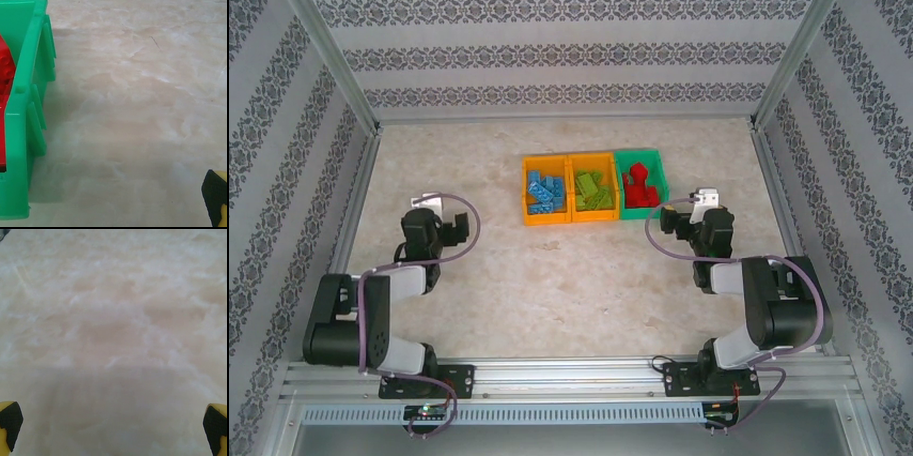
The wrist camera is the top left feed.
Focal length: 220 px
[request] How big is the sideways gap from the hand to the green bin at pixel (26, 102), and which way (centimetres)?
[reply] left by 4.0 centimetres
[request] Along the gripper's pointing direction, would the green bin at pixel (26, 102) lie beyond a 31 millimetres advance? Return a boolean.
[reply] true
